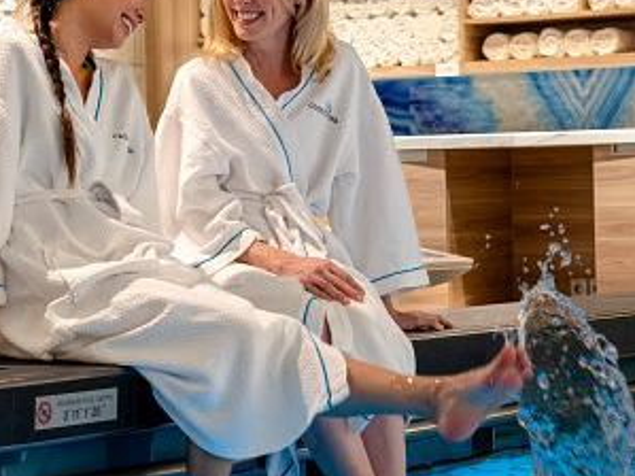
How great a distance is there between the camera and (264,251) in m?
4.11

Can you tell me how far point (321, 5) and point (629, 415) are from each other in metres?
1.41

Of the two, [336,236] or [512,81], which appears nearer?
[336,236]

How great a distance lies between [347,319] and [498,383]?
75cm

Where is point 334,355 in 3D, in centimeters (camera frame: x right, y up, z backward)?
(3, -22, -379)

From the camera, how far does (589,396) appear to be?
499cm

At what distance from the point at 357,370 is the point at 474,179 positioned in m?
7.54

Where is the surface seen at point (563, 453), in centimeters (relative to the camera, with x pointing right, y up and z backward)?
(53, -47, -448)

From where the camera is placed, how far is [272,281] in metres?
4.07

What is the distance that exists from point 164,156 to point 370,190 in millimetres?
495

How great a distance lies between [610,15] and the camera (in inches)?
415

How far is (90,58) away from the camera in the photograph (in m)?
4.12

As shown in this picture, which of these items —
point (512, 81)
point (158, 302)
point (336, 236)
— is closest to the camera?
point (158, 302)

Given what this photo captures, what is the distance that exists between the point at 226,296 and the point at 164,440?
43cm

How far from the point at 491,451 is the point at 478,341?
1.54ft

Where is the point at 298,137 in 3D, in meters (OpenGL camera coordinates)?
(-0.04, 0.22, -4.42)

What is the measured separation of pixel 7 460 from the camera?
3717 millimetres

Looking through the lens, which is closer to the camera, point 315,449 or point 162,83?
point 315,449

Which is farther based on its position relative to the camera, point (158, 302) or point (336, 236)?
point (336, 236)

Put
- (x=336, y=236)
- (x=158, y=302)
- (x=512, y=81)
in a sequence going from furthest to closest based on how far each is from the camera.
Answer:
1. (x=512, y=81)
2. (x=336, y=236)
3. (x=158, y=302)

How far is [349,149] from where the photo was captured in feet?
14.8

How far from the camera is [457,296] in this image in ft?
36.1

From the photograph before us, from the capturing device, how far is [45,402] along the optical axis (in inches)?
143
